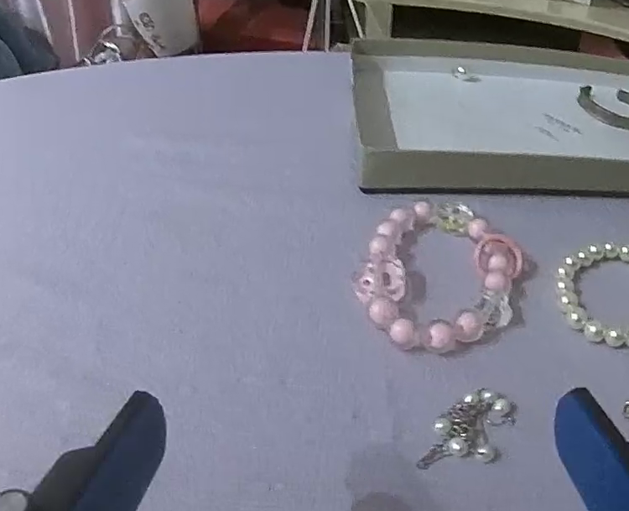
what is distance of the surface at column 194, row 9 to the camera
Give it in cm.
Around 65.1 cm.
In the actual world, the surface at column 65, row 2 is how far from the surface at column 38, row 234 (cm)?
About 96.4 cm, straight-line.
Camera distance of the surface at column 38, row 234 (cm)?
26.4 cm, roughly.
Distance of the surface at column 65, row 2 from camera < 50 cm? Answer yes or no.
no
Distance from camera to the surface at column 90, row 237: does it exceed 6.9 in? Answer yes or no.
yes
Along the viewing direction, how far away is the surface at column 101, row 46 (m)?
Estimated at 0.830 m.
